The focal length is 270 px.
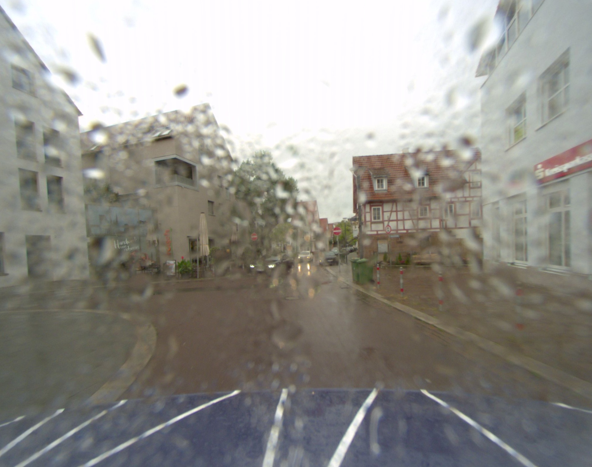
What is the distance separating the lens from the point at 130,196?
2334 centimetres

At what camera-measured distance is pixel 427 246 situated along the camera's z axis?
26.0m

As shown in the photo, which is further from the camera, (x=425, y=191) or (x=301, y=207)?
(x=301, y=207)

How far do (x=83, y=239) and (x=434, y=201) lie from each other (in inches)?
1057

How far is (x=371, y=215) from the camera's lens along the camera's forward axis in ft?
78.3

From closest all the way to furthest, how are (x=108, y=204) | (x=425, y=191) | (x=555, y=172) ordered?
1. (x=555, y=172)
2. (x=108, y=204)
3. (x=425, y=191)

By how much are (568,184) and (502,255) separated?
4.41 m

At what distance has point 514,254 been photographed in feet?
36.2

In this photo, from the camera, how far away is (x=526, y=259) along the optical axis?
1028cm

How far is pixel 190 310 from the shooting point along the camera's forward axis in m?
7.41

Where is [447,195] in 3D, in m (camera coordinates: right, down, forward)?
(13.13, -3.29, 24.48)

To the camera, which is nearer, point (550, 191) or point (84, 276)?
point (550, 191)

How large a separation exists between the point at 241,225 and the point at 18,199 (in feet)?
76.6

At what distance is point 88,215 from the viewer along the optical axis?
1819 centimetres

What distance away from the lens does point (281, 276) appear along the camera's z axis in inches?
653

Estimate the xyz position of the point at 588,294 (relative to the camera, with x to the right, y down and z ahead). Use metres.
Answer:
(7.30, 1.55, 6.95)

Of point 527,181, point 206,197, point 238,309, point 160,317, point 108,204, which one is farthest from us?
point 206,197

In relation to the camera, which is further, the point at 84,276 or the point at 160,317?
the point at 84,276

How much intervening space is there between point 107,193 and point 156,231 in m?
4.40

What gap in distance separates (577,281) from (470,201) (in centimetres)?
1902

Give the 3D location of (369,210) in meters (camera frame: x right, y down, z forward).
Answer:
(6.27, -1.93, 23.85)

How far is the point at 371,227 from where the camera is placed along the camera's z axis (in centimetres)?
2382

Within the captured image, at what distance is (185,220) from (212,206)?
462 centimetres
